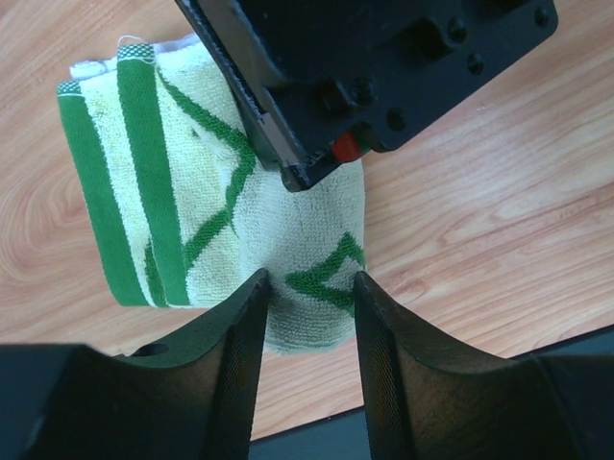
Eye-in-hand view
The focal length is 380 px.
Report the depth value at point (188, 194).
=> 16.8 cm.
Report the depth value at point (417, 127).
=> 6.0 cm.
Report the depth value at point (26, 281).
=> 21.9 cm.
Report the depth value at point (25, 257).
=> 21.3 cm.
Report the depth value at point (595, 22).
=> 13.8 cm.
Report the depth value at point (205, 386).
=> 6.2 cm.
